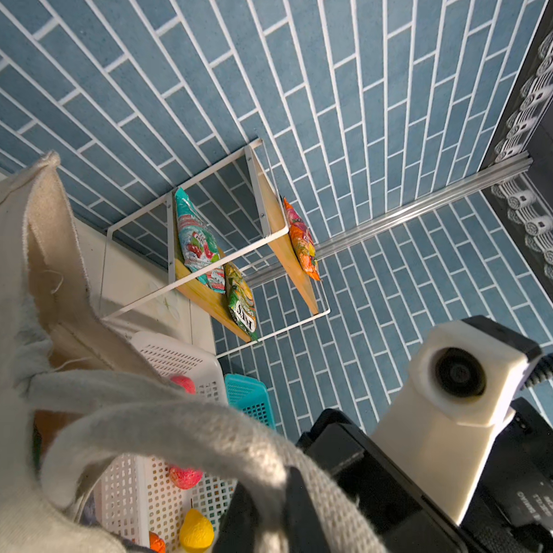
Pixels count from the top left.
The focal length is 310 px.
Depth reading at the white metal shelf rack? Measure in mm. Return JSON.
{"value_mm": 484}
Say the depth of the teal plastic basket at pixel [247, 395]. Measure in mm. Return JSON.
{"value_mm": 879}
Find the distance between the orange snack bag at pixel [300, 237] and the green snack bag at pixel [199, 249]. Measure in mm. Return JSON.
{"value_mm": 214}
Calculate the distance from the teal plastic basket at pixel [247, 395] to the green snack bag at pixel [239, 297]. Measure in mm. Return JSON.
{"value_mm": 330}
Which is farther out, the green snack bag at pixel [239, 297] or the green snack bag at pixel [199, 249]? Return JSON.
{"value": "green snack bag at pixel [239, 297]"}
